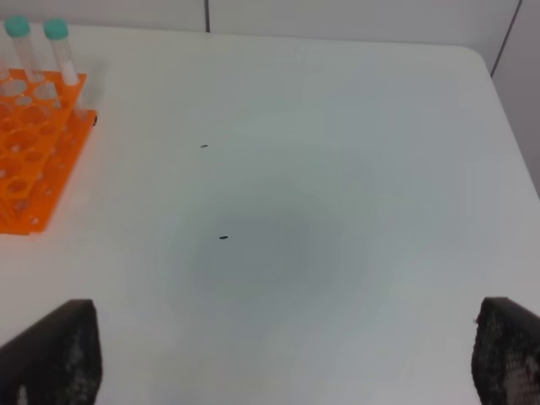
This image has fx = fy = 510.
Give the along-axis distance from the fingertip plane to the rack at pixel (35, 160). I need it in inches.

13.9 inches

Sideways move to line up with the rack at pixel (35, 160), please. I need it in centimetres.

left by 20.5 centimetres

